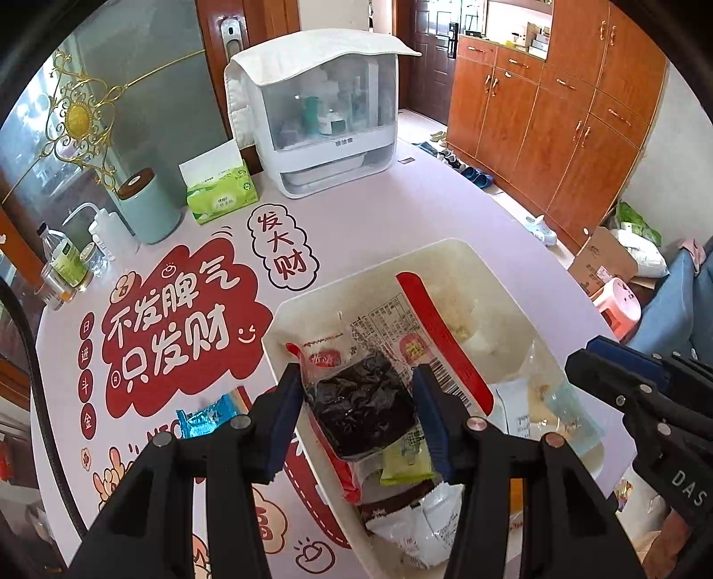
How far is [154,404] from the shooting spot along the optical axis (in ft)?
0.919

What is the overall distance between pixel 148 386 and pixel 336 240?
36.2 centimetres

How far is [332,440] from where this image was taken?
0.095 meters

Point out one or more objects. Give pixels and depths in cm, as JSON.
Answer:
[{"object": "dark-filled packet", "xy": [360, 401], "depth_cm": 9.8}, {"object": "white bin", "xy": [449, 254], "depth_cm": 30.5}]

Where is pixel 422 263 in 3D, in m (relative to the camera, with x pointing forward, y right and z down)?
(0.302, 0.077, -0.044)

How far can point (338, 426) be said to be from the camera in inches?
3.72

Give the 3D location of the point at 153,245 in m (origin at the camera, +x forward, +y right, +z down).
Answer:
(0.443, -0.413, -0.116)

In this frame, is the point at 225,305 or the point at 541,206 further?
the point at 541,206

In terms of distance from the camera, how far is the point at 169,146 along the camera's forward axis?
0.411m

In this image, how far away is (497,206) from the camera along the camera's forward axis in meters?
0.461

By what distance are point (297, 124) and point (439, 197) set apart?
0.286 m

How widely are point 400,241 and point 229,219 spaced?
12.47 inches

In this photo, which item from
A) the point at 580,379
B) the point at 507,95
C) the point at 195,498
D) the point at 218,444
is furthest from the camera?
the point at 507,95

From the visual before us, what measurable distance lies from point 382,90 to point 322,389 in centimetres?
48.5

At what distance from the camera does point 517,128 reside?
1.251 metres

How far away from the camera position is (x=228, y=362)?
1.035ft

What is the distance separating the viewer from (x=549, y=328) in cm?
32.3

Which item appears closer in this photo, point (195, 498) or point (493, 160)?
point (195, 498)
